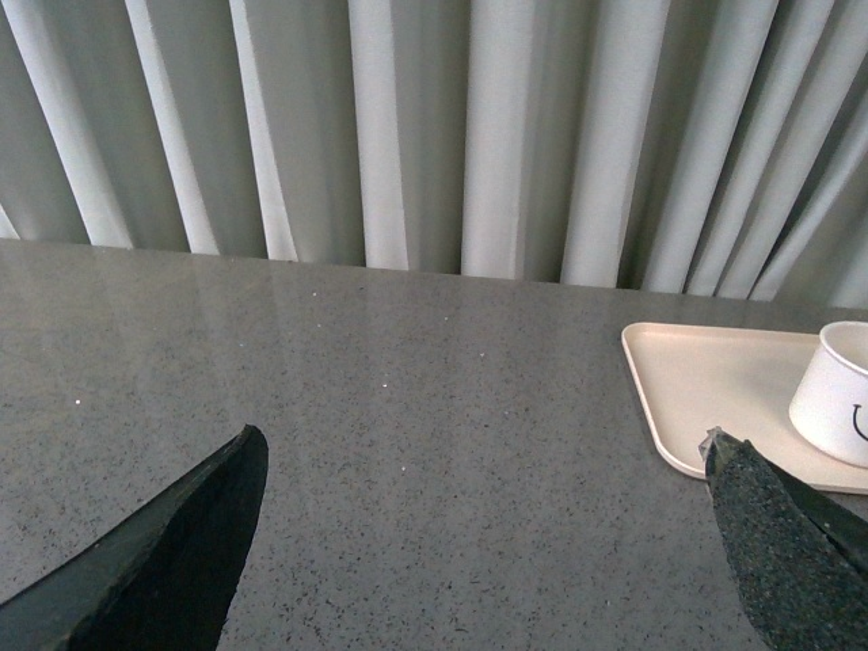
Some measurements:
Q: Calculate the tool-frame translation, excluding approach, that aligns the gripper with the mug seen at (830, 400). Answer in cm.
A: You'd move 29.1 cm right and 17.6 cm down.
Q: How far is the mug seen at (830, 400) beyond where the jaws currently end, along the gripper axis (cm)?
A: Around 24.6 cm forward.
